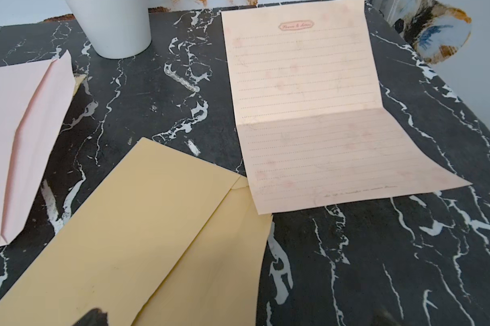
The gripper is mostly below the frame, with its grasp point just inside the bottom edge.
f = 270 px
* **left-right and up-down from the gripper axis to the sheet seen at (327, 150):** right by 7.0 cm, then up by 0.1 cm
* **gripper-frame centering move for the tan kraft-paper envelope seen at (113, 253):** left by 8.3 cm, then down by 3.6 cm
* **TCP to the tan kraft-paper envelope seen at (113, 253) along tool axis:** 6.9 cm
